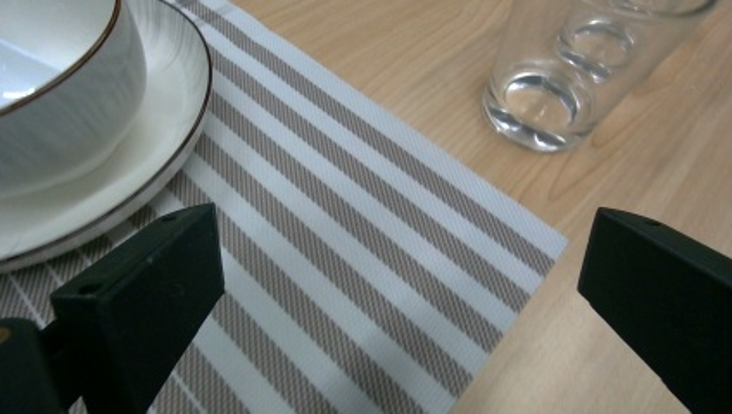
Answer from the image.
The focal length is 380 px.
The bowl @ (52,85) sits 12.0 cm from the camera.
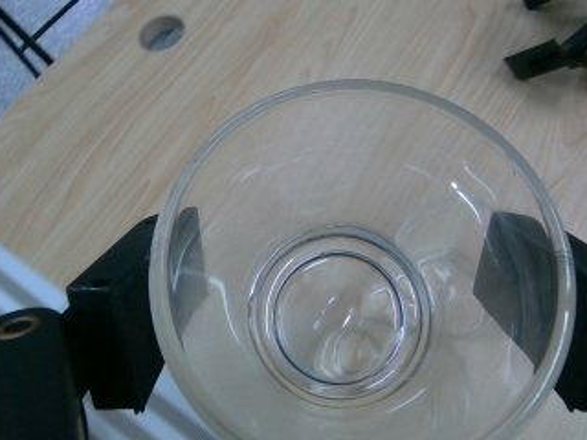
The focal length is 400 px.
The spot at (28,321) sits 6.6 cm from the camera.
